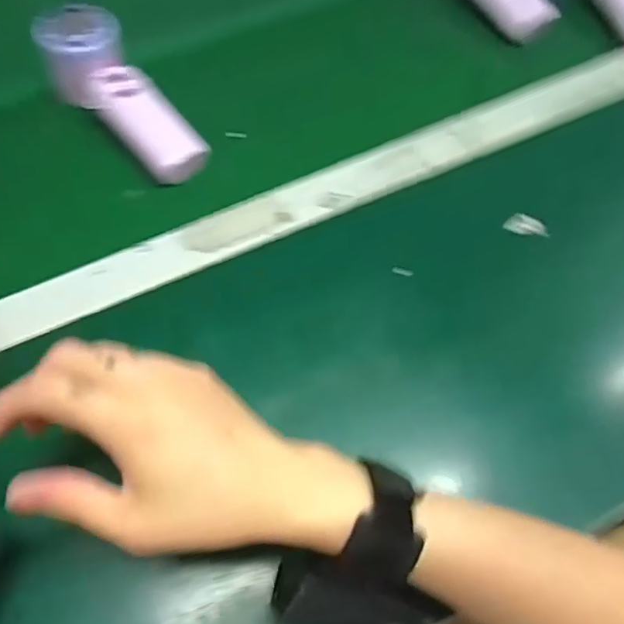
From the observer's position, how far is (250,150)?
67.8 centimetres

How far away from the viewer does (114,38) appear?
481 mm

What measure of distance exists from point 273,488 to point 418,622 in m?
0.148

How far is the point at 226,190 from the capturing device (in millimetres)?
689

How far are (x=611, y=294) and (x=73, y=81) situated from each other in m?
0.589

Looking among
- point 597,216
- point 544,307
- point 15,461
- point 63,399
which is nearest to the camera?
point 63,399

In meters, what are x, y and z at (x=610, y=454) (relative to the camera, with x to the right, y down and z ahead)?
(0.377, 0.189, 0.689)

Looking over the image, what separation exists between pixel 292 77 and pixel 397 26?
0.120 meters

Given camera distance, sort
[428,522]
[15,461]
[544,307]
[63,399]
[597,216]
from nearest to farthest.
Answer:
[63,399]
[428,522]
[15,461]
[597,216]
[544,307]

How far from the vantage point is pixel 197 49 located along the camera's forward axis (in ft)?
2.204

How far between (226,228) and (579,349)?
490 millimetres

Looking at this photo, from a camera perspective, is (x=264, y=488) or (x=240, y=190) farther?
(x=240, y=190)

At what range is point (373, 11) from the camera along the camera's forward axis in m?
0.630

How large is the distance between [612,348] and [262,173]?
0.464 m

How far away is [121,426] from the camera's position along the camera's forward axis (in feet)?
0.733

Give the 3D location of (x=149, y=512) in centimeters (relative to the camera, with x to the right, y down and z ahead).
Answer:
(-7.3, 9.1, 22.2)

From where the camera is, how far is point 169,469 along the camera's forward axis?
8.88 inches

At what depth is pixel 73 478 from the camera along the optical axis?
0.231 metres

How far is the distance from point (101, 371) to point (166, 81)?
1.707 feet

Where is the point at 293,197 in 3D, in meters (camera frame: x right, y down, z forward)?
(-0.018, -0.086, 0.455)

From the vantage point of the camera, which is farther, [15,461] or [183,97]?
[183,97]

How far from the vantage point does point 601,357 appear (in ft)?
2.215
